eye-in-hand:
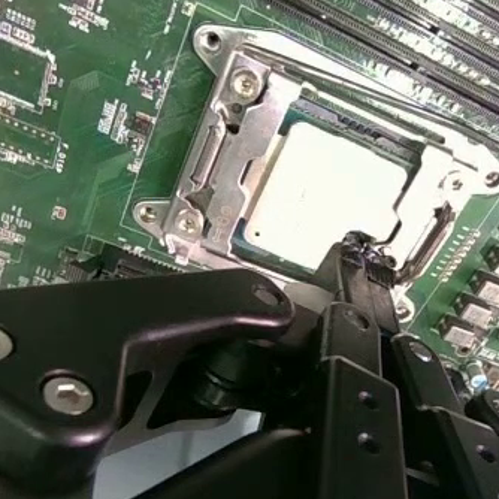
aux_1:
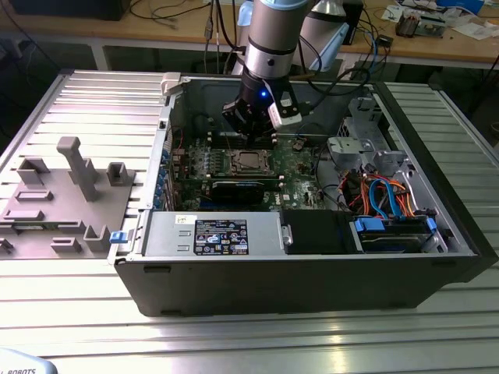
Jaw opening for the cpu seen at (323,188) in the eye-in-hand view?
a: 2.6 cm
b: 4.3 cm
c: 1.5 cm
b
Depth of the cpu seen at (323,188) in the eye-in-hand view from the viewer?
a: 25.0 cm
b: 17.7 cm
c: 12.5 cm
b
